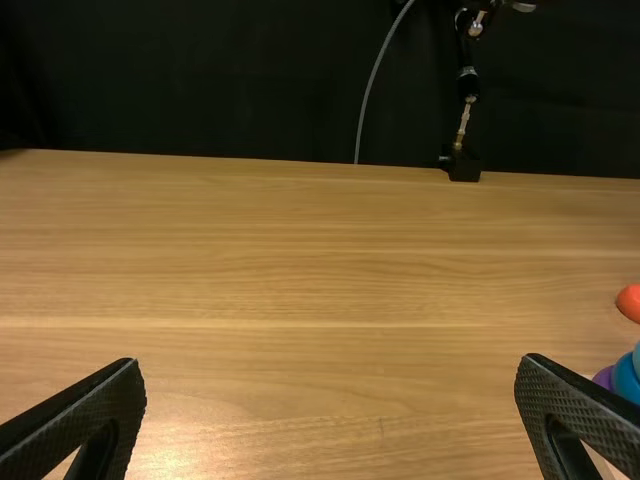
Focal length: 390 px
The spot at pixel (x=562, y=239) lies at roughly 46.5 centimetres from the camera.
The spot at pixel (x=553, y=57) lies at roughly 65.4 centimetres from the camera.
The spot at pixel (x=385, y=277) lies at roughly 37.4 centimetres from the camera.
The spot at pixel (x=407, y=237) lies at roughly 44.0 centimetres from the camera.
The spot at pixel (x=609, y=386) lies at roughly 22.9 centimetres from the camera.
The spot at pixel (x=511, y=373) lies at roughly 28.6 centimetres from the camera.
